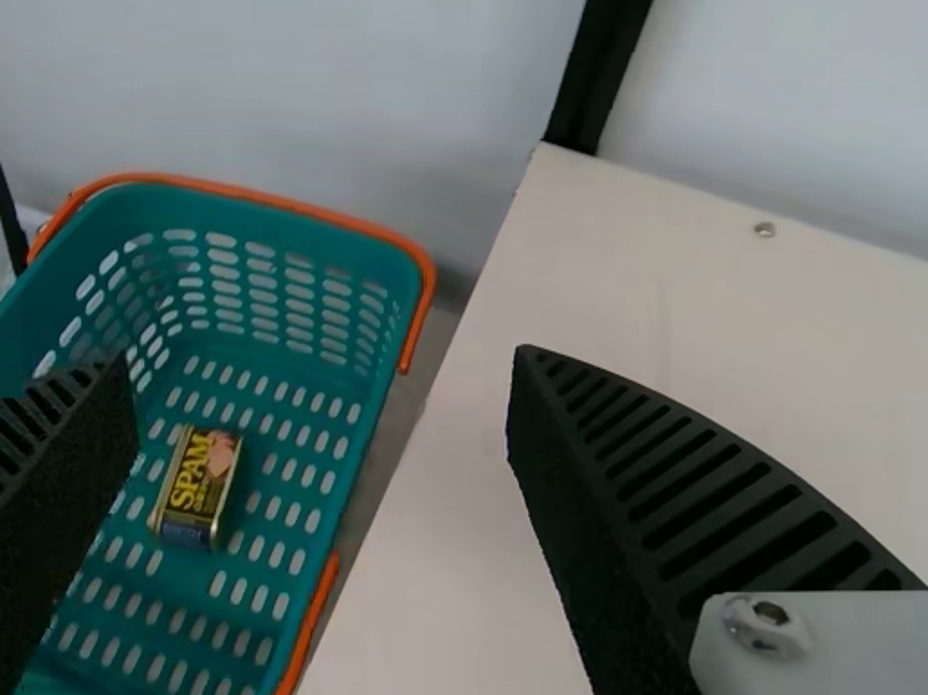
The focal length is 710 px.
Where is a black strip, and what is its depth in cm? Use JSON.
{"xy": [577, 107], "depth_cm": 49.6}
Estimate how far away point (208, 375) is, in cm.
67.0
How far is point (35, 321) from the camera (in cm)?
48.3
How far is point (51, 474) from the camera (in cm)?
10.3
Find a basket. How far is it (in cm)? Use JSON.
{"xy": [265, 314], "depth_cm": 63.9}
